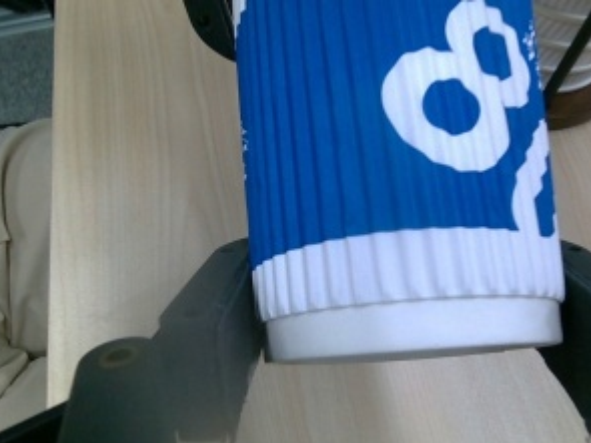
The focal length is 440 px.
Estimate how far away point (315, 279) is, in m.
0.067
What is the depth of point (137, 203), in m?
0.221
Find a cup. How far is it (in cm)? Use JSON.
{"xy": [407, 265], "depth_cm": 6.3}
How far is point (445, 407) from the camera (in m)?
0.186
